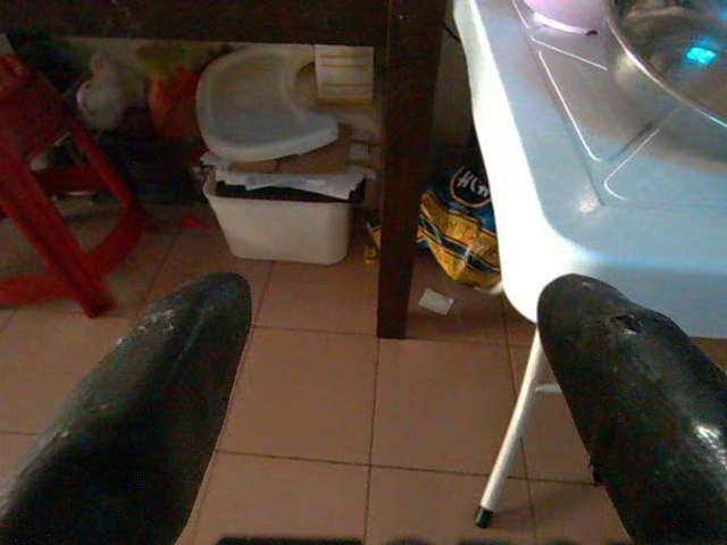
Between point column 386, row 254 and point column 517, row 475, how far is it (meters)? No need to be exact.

0.44 meters

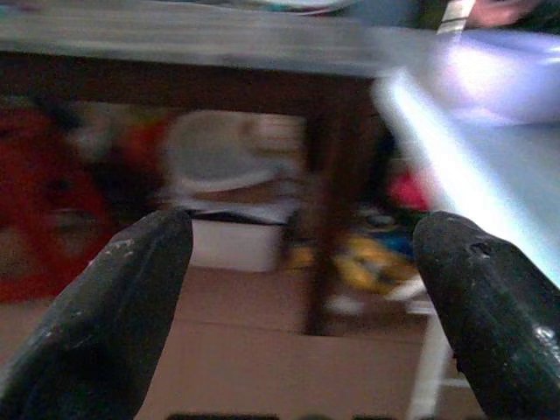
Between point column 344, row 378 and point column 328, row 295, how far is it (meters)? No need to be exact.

0.20 meters

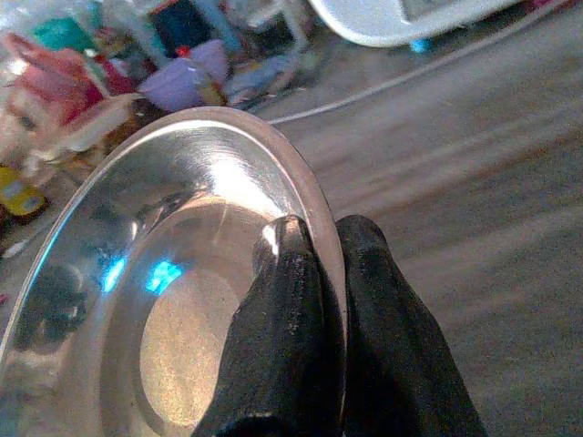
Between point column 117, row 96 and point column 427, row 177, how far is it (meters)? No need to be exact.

0.47 meters

